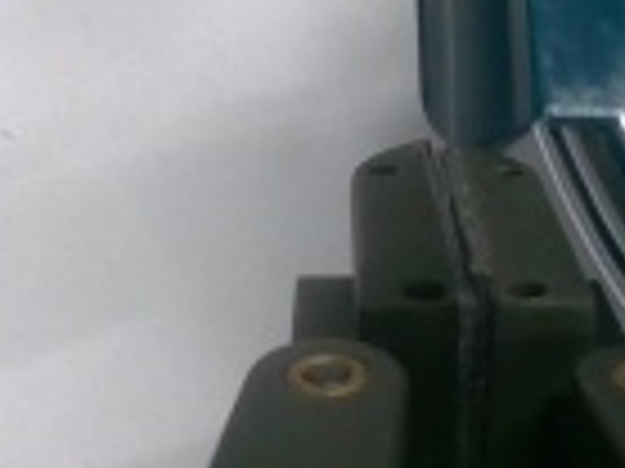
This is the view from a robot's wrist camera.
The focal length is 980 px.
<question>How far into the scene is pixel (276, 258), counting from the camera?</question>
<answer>around 15.4 cm</answer>
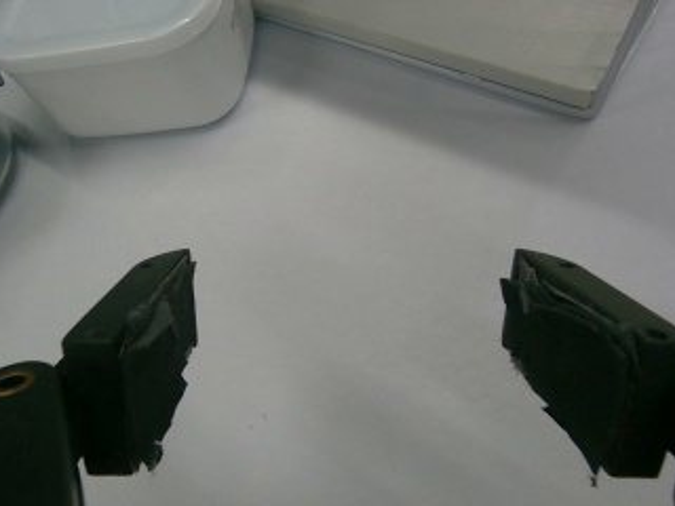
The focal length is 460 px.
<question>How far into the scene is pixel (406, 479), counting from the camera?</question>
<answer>around 15.8 cm</answer>
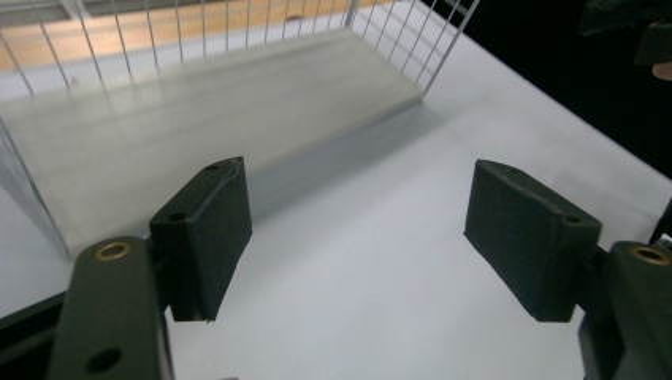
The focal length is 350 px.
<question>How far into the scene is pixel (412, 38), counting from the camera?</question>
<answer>around 53.2 cm</answer>
